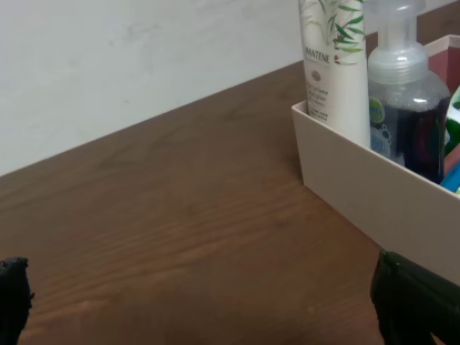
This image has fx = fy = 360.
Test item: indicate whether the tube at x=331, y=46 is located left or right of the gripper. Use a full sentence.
To center on the tube at x=331, y=46, the arm must translate right.

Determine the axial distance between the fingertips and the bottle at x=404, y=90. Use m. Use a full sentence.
Depth-wise, along the approach, the bottle at x=404, y=90 lies in front of the fingers by 0.191 metres.

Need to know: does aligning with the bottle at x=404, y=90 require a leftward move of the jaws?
no

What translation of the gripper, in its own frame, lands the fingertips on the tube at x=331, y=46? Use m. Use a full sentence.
The TCP reaches the tube at x=331, y=46 after a tool-frame translation of 0.099 metres right, 0.024 metres up and 0.189 metres forward.

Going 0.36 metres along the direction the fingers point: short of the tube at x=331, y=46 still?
no

